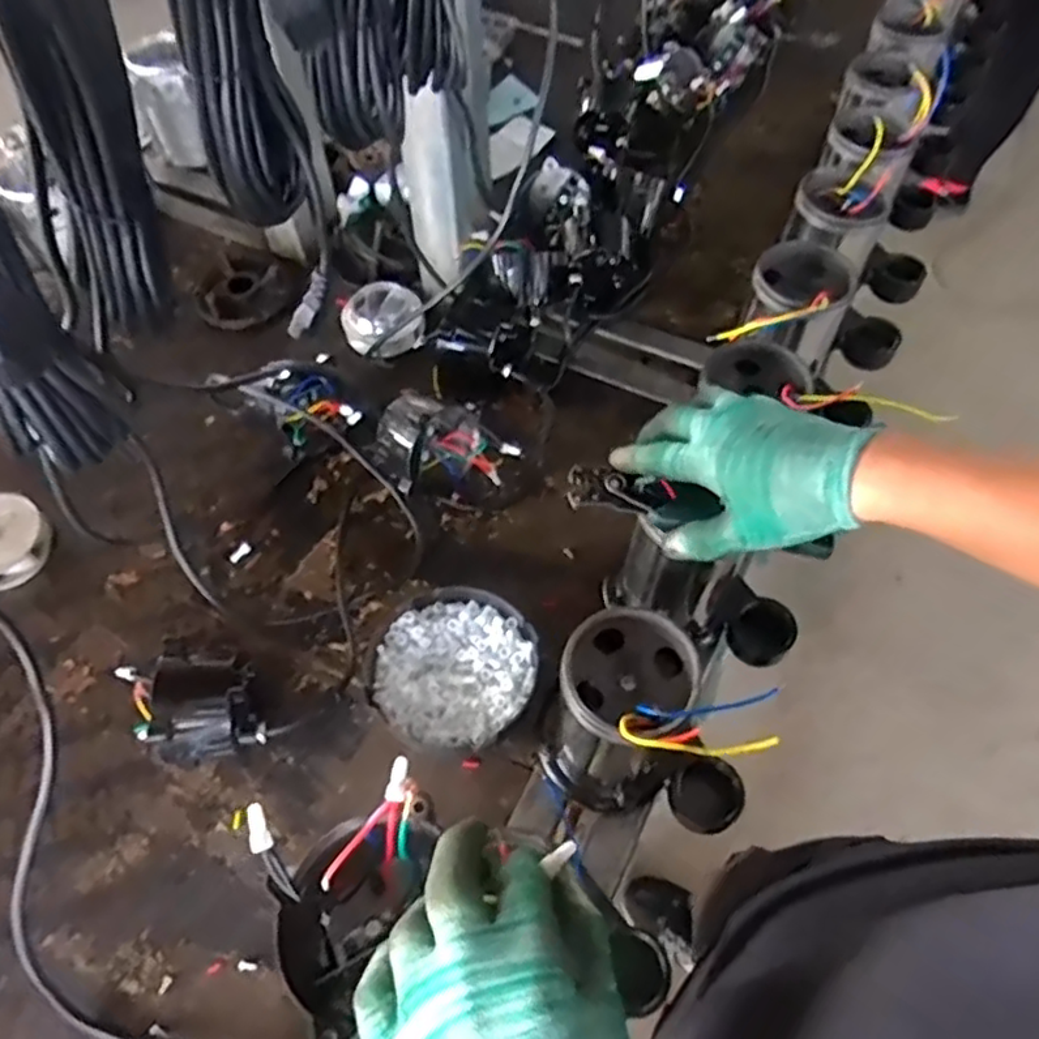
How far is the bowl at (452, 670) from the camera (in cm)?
66.7
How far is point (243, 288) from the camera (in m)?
0.927
